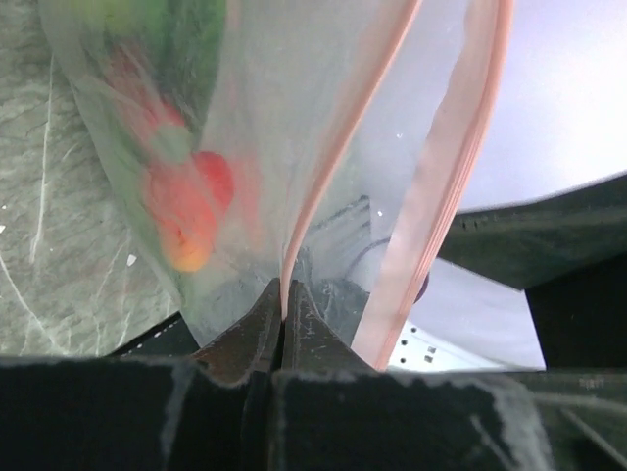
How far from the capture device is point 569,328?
16.9 centimetres

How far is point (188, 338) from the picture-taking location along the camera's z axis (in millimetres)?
437

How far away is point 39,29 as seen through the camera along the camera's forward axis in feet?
0.92

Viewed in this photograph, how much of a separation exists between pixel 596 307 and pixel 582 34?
1.501 ft

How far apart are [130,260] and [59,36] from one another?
0.586 ft

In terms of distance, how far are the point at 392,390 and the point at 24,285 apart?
34.1 cm

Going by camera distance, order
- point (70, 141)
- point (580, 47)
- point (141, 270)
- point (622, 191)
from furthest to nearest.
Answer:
point (580, 47) → point (141, 270) → point (70, 141) → point (622, 191)

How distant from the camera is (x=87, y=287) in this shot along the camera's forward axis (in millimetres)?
339

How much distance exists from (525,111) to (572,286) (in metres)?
0.45

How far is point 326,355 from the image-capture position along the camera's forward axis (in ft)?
0.27

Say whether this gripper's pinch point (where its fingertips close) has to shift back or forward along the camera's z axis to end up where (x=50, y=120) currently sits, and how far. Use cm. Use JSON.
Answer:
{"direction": "forward", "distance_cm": 14.5}

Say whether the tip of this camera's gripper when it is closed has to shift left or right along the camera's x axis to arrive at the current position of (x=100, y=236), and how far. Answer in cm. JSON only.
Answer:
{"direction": "left", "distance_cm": 16.5}

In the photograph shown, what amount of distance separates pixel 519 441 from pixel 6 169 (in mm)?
334

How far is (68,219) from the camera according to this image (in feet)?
1.04

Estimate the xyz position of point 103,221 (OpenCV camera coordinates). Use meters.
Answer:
(-0.171, -0.012, 0.340)

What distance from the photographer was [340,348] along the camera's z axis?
0.281ft

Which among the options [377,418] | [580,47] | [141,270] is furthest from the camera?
[580,47]

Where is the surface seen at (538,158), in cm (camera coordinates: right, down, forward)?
(29.4, -10.0, 55.3)

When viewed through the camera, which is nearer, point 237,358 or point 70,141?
point 237,358

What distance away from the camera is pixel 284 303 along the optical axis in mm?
115

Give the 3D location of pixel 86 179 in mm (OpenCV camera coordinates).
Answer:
(-175, -43, 323)

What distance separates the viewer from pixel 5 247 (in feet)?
0.93

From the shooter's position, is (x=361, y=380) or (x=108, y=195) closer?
(x=361, y=380)

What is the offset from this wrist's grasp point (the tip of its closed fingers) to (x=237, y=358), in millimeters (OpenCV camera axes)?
(-6, 4, -71)

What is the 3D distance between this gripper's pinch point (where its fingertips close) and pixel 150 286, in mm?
282
